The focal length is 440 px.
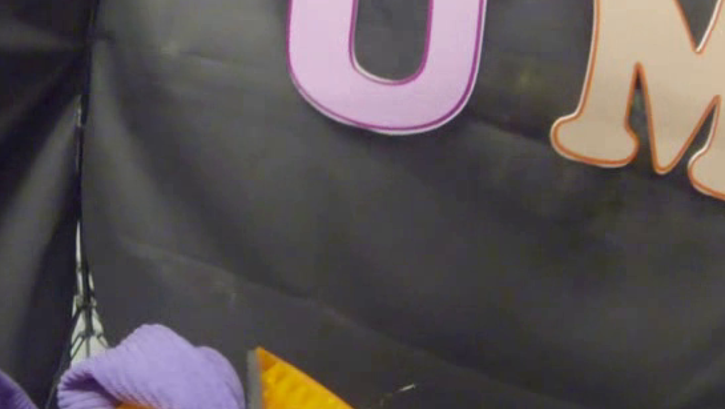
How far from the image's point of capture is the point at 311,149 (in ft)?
1.834

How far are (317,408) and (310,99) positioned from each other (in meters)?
0.499

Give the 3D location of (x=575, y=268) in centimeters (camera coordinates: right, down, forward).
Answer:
(28.0, 9.2, 49.3)

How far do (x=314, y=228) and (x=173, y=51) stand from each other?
377 millimetres

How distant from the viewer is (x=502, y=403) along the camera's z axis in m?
0.557

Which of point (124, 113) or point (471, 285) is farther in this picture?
point (124, 113)

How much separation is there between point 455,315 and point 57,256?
701mm

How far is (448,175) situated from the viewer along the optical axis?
51.8cm

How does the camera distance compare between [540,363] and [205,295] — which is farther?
[205,295]

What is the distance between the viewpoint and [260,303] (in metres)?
0.627

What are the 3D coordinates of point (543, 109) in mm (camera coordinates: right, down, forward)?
(220, -116, 457)

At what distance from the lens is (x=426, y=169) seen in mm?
524

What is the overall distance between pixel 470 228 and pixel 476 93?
0.182m

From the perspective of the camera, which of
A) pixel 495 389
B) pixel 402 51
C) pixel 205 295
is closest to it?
pixel 402 51

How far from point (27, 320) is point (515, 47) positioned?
0.951 meters

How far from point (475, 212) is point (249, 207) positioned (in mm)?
317

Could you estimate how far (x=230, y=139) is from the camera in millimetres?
583

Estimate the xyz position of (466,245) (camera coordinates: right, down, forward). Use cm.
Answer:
(13.5, 5.9, 53.2)

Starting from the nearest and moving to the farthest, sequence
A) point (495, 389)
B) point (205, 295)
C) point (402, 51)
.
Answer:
point (402, 51) → point (495, 389) → point (205, 295)

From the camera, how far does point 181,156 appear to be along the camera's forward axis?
1.991ft

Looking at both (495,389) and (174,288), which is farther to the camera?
(174,288)

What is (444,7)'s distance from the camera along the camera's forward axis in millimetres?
457

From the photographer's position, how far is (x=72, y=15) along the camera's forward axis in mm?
517
